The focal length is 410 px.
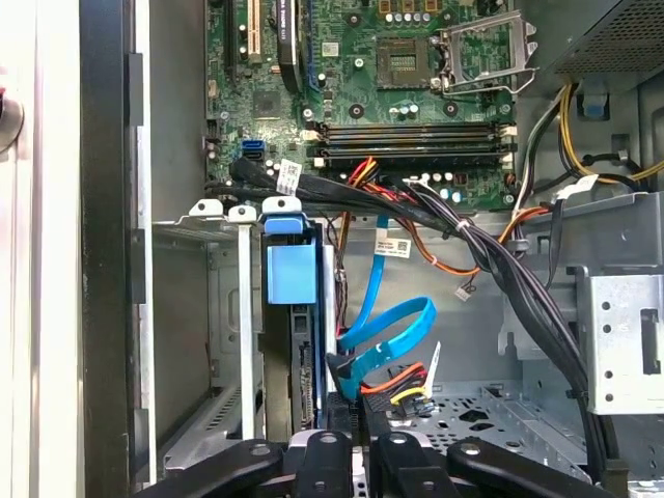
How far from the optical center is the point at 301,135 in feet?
1.073

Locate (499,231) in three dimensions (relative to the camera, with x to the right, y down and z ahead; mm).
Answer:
(136, -17, 328)

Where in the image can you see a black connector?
[340,371]

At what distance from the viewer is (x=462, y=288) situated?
1.099 ft

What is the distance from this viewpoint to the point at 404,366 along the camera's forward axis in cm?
34.0

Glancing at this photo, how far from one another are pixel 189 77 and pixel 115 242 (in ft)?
0.547

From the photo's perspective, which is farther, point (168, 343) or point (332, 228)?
point (332, 228)

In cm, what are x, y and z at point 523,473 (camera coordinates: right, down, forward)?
(4.6, 5.2, 9.7)

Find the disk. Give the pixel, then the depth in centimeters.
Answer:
[300,363], 18.9 centimeters

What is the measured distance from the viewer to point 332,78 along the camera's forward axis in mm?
328

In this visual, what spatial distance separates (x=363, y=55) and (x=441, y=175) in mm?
115

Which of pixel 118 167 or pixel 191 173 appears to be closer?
pixel 118 167

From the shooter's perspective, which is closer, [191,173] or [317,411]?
[317,411]

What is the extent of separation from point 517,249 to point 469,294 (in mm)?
57

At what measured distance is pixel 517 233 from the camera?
0.994 ft

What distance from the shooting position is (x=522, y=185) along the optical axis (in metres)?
0.317

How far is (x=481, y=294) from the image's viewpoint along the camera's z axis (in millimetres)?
338

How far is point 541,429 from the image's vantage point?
0.256 metres

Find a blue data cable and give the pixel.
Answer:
[388,322]

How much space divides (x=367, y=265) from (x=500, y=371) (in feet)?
0.460
